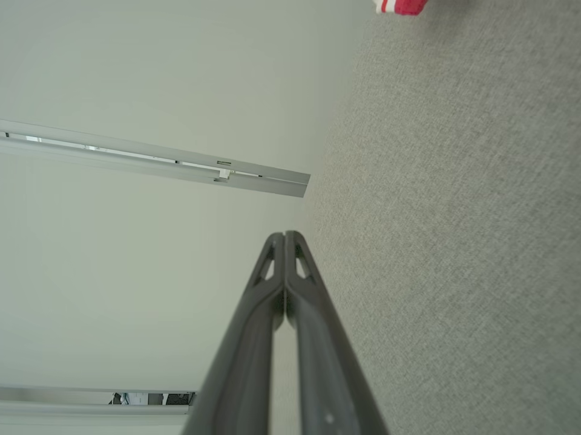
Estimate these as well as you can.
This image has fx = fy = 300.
**Question:** How far away from the viewer does the surface at column 114, row 366 sit?
**Answer:** 41.9 inches

**Question:** Please tell me whether the surface at column 423, row 93 or the surface at column 394, row 34 is farther from the camera.
**Answer:** The surface at column 394, row 34

**Question:** What's the camera depth reading for the surface at column 55, row 106?
**Answer:** 24.5 inches

